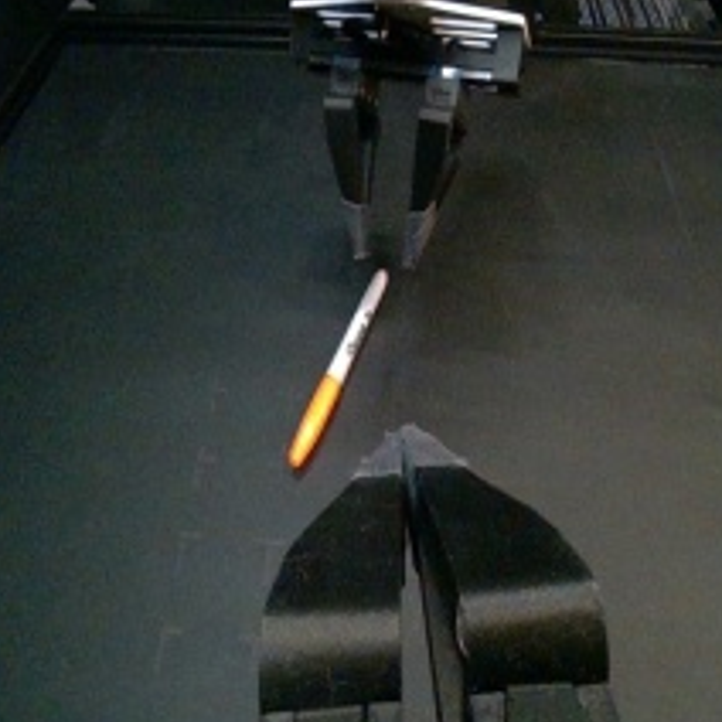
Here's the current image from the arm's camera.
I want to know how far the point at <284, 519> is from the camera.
It's roughly 325 millimeters from the lens.
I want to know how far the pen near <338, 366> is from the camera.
It's roughly 367 millimeters from the lens.
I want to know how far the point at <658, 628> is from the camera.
It's roughly 283 millimeters from the lens.
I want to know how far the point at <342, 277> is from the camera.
It's roughly 420 millimeters from the lens.
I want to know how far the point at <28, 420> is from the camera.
It's roughly 366 millimeters from the lens.
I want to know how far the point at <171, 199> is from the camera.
It's roughly 473 millimeters from the lens.
